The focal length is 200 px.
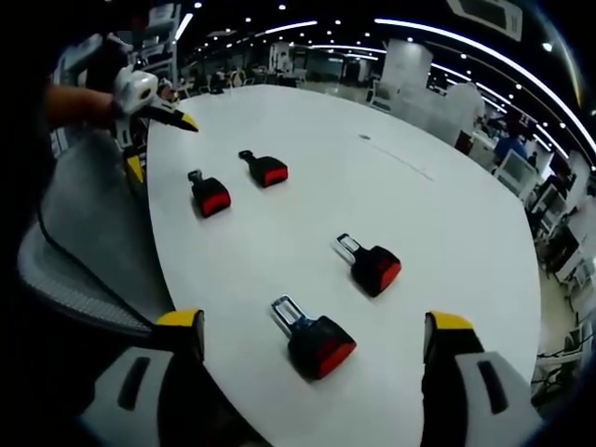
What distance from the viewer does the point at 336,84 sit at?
3.332m

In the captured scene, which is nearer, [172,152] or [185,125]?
[185,125]

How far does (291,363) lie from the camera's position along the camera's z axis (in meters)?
0.152

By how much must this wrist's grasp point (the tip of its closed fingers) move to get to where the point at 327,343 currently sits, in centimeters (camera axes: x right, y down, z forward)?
(1.5, 3.2, 1.6)

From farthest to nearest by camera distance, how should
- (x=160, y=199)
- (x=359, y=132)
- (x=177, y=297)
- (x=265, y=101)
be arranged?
(x=265, y=101) → (x=359, y=132) → (x=160, y=199) → (x=177, y=297)

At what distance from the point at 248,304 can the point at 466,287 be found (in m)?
0.310

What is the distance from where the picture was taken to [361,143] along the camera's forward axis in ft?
1.668

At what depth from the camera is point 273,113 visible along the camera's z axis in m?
0.674

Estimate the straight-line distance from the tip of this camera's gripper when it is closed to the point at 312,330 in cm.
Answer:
3.6

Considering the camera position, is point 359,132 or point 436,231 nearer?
point 436,231

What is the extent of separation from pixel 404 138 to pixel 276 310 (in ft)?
2.439

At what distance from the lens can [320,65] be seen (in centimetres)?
319.9

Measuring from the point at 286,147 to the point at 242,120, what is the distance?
0.299 metres

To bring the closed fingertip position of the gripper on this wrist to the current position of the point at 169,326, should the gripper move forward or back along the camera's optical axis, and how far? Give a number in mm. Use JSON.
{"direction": "back", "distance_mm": 60}

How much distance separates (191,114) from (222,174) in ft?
2.326

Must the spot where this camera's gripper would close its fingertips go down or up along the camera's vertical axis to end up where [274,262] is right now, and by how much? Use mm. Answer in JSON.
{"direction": "up", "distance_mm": 23}

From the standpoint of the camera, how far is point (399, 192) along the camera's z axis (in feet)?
1.165

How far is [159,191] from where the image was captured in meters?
0.304

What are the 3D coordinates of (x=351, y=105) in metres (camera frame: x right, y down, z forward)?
(0.267, -0.693, 0.930)

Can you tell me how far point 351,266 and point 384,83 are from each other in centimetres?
337.8

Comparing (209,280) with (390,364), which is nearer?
(390,364)

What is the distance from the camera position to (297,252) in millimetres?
239

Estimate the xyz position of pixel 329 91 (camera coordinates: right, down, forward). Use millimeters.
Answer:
(553, -3001, 3535)

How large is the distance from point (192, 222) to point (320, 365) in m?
0.250

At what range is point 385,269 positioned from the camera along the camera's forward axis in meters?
0.192

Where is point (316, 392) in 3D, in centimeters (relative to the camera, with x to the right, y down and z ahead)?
(1.1, 14.8, 13.3)

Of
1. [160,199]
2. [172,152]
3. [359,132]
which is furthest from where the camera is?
[359,132]
